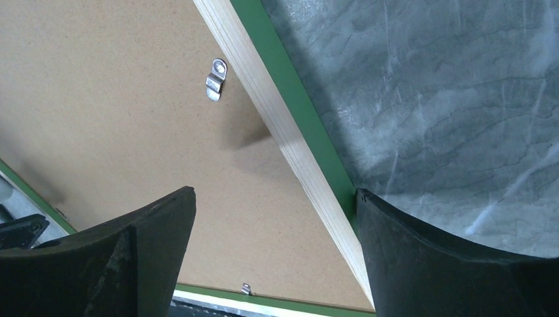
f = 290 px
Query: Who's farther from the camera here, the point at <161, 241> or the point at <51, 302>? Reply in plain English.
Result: Of the point at <161, 241> and the point at <51, 302>, the more distant from the viewpoint is the point at <161, 241>.
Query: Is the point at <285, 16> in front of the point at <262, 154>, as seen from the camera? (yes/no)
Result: yes
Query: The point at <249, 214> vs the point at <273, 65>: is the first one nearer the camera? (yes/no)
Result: no
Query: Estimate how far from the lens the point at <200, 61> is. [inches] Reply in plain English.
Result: Along the camera's viewing axis, the point at <200, 61> is 5.6 inches out.
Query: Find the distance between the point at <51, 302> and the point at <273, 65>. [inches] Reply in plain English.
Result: Going straight from the point at <51, 302> to the point at <273, 65> covers 4.0 inches.
